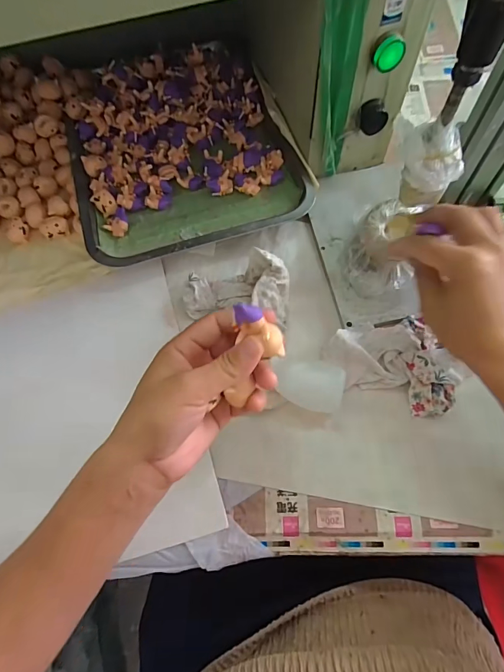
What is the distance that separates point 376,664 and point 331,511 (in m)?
0.11

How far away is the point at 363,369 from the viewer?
0.38 metres

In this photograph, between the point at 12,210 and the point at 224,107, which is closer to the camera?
the point at 12,210

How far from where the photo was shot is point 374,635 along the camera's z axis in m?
0.33

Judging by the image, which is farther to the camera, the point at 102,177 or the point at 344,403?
the point at 102,177

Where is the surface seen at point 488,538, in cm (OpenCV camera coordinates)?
(20.1, 17.2, 32.4)

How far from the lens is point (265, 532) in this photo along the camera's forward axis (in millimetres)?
334

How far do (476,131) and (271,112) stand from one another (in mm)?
233

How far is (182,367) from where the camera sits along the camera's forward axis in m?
0.26

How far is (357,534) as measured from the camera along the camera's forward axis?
1.077 ft

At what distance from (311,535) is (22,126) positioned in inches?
22.39

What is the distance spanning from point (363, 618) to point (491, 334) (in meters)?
0.27

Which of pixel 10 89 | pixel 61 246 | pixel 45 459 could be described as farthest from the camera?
pixel 10 89

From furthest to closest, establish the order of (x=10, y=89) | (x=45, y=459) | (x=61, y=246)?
(x=10, y=89) → (x=61, y=246) → (x=45, y=459)

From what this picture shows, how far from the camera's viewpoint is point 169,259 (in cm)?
43.7

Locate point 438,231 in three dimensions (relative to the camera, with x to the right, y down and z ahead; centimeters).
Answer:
(15.0, -8.4, 30.7)

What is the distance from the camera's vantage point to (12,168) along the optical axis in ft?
1.53

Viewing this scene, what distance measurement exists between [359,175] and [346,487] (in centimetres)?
34.9

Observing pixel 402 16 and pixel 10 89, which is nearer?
pixel 402 16

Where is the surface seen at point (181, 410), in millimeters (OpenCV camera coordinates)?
(-44, 46, 237)

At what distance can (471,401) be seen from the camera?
35.0cm

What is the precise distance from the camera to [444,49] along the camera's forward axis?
1.816ft

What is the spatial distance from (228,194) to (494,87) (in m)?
0.27
